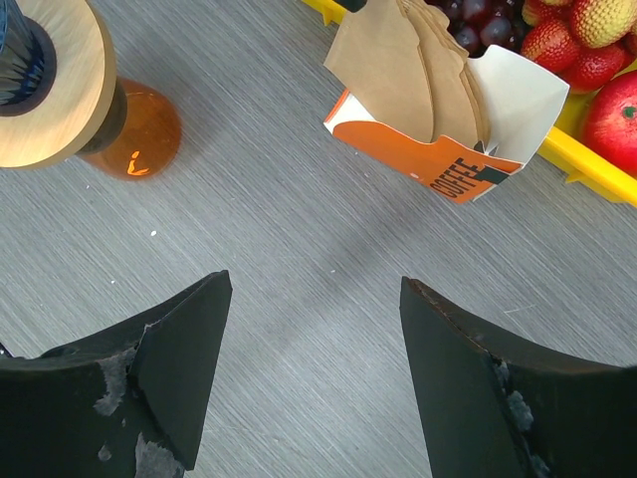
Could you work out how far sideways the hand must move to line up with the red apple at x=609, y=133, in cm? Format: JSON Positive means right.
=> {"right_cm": 20.9}
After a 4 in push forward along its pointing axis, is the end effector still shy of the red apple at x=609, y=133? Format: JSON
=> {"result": true}
